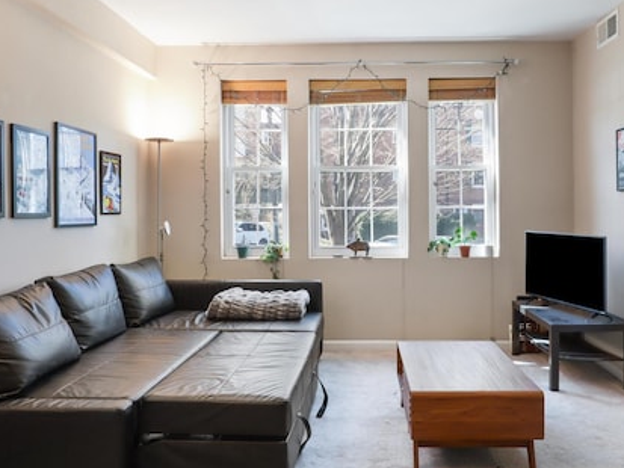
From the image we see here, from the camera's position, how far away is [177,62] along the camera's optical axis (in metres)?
4.94

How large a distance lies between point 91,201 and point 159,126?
1.21m

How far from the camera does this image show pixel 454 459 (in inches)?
103

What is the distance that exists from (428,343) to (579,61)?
288 cm

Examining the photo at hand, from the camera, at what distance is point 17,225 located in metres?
3.17

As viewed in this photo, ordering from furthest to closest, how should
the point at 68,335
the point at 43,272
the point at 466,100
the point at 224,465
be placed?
1. the point at 466,100
2. the point at 43,272
3. the point at 68,335
4. the point at 224,465

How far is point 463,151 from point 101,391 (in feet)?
11.7

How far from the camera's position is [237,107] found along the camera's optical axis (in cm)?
499

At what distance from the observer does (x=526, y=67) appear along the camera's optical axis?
181 inches

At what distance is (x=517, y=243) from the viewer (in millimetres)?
4646

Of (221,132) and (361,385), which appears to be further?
(221,132)

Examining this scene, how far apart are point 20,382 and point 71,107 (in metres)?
2.03

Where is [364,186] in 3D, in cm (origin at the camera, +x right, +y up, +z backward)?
(49, 44, -487)

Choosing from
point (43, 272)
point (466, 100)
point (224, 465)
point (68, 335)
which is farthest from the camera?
point (466, 100)

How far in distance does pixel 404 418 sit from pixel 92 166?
2793 millimetres

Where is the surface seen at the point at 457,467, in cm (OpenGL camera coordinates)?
(71, -113, -255)

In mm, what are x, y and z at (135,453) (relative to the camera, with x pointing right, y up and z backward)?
(-754, -946, -2374)

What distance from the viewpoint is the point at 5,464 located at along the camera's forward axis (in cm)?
231

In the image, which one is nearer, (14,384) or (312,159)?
(14,384)

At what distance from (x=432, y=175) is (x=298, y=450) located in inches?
116

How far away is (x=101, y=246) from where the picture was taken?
13.7ft

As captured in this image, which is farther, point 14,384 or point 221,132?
point 221,132

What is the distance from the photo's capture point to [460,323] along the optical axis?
4.70 metres
